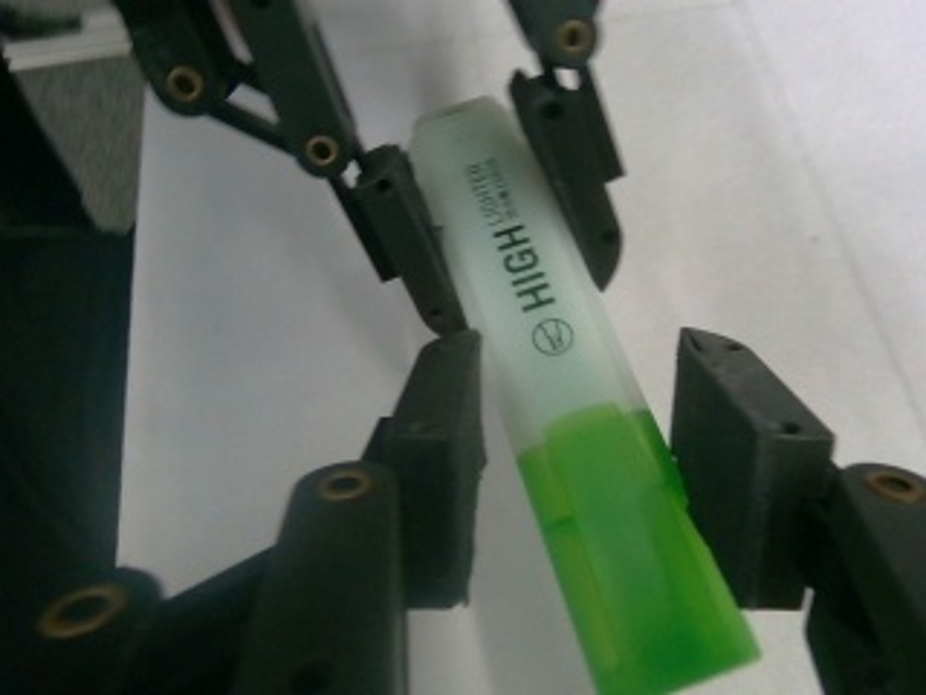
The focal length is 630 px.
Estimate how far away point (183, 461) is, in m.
0.155
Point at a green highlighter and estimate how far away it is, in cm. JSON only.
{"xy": [661, 629], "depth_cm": 7.7}
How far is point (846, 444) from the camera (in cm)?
15.7
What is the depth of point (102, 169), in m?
0.877
